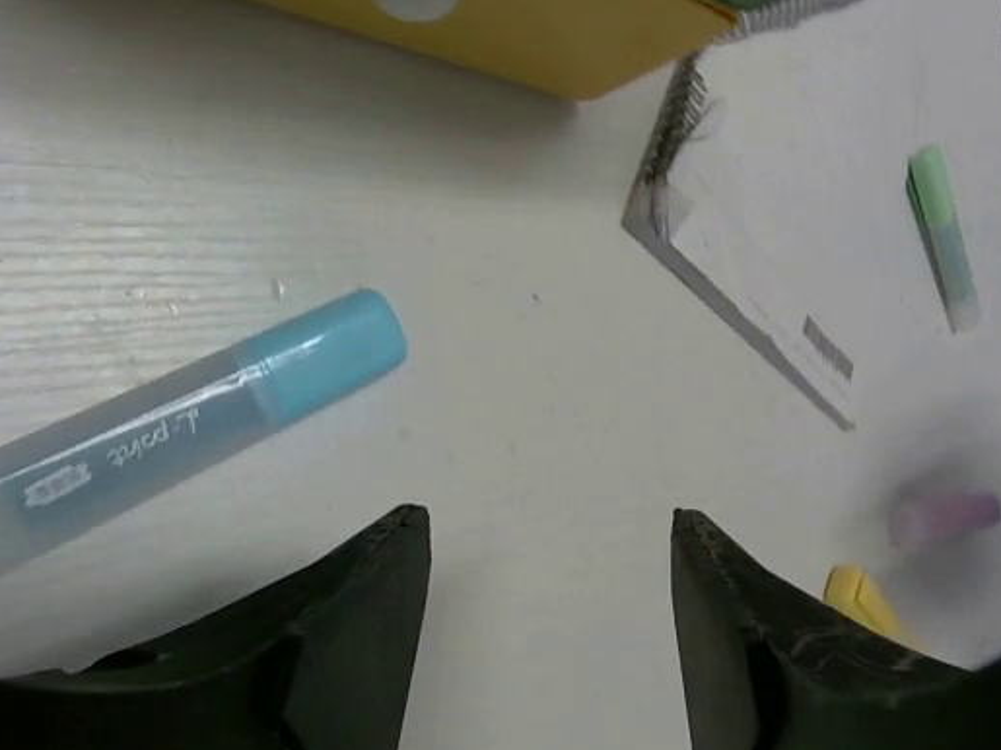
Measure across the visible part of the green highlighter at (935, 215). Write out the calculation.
Physical size: about 11.9 cm
Edges: (920, 149), (963, 331)
Size in pixels = sqrt((963 - 920)^2 + (331 - 149)^2) = 187 px
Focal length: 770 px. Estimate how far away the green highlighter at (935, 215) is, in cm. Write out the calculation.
Distance = focal length * physical size / size in pixels = 770 * 11.9 / 187 = 49.0 cm
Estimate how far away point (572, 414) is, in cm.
27.5
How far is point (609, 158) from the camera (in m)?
0.291
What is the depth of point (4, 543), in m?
0.156
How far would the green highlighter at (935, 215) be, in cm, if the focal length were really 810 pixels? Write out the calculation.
Distance = focal length * physical size / size in pixels = 810 * 11.9 / 187 = 51.5 cm
